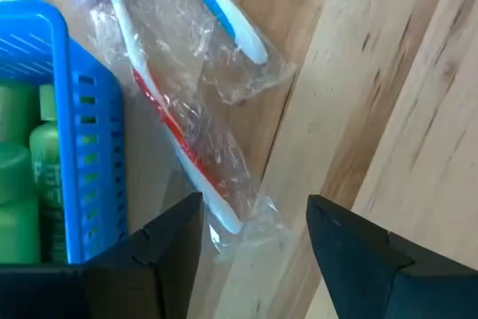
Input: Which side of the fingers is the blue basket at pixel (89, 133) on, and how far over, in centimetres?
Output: left by 6.0
